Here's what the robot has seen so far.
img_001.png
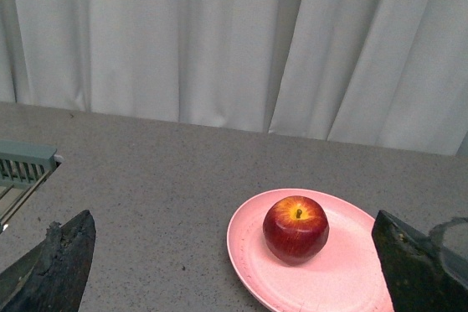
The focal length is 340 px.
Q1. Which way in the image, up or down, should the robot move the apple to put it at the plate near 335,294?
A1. down

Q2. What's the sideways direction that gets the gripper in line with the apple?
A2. right

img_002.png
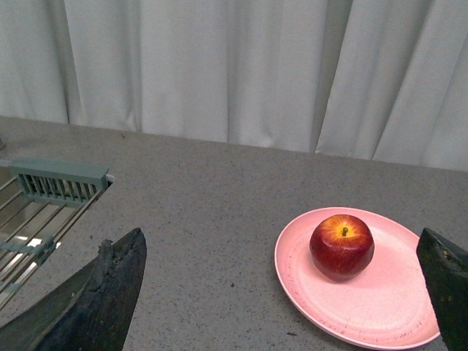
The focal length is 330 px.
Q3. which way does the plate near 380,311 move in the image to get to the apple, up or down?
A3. up

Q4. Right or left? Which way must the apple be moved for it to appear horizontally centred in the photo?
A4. left

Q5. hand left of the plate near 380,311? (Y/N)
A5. Y

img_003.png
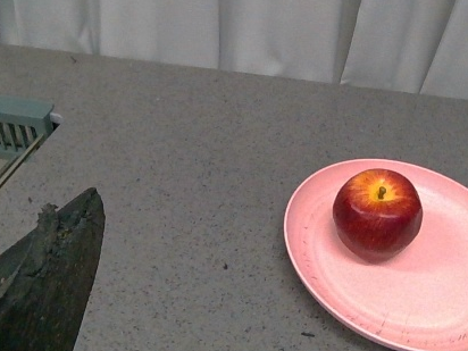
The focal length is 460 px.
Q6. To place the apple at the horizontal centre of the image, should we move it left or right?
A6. left

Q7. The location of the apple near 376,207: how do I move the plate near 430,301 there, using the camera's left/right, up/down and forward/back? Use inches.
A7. left: 2 in, up: 3 in and forward: 0 in

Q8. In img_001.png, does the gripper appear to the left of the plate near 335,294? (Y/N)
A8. Y

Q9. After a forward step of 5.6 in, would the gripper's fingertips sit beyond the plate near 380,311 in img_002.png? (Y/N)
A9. N

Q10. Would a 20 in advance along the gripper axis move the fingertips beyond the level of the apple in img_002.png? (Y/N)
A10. Y

